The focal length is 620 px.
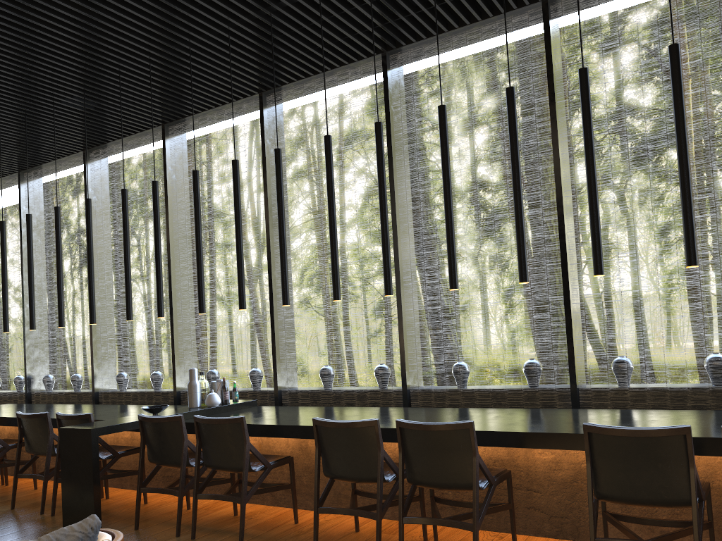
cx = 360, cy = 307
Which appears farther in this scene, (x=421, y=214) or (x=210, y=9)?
(x=421, y=214)

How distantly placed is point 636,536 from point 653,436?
0.52 meters

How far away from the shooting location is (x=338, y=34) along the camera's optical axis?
5.48 meters

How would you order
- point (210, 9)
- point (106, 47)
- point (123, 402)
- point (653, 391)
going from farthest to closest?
point (123, 402)
point (106, 47)
point (210, 9)
point (653, 391)

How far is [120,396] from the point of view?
7.84m

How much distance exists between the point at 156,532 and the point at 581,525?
2867mm

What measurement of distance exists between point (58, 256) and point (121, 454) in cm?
250

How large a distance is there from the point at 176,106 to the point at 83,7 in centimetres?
201

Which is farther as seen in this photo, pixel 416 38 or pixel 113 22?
pixel 416 38

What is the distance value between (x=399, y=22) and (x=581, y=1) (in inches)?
58.1

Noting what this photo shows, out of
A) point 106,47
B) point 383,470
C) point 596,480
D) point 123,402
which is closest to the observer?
point 596,480

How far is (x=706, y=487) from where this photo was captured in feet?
9.92

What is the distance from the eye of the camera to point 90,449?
4406 mm

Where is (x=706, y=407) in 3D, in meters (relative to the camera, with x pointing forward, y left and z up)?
(4.50, -2.49, -0.72)

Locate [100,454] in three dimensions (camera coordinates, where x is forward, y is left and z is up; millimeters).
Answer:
(5174, 2160, -1222)

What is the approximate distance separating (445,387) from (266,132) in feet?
10.8

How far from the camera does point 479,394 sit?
539 cm

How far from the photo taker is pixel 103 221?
803 cm

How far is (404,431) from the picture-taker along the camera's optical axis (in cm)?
349

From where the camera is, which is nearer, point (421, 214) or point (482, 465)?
point (482, 465)

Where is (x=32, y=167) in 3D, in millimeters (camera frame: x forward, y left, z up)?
(8715, 4583, 1958)

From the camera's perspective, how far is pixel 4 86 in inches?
242

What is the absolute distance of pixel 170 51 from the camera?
5.58 meters
